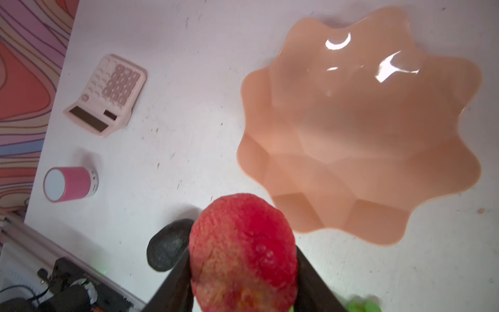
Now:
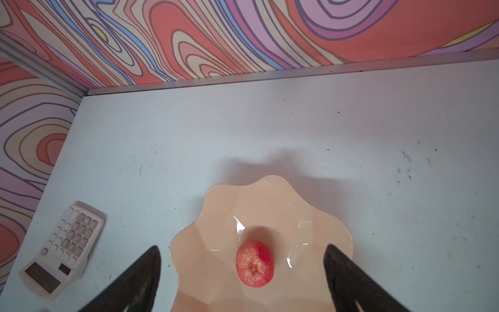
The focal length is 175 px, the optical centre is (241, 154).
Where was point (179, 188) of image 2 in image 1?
[235, 46]
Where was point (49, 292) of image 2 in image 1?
[100, 131]
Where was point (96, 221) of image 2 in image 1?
[138, 74]
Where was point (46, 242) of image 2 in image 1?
[85, 89]
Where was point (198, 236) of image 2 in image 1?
[268, 86]
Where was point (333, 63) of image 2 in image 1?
out of view
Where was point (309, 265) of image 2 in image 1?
[389, 128]
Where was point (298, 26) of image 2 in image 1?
out of view
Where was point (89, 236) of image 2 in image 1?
[132, 87]
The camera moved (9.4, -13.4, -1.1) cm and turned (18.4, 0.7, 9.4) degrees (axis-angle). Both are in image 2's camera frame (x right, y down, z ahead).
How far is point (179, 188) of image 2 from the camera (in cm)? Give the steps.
Match in image 1: (235, 46)
Lens distortion: small, but non-square pixels can throw off triangulation
Estimated depth ≈ 36.2 cm
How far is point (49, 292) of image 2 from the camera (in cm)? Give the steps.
Match in image 1: (100, 131)
Lens distortion: small, but non-square pixels can throw off triangulation
Estimated depth ≈ 32.3 cm
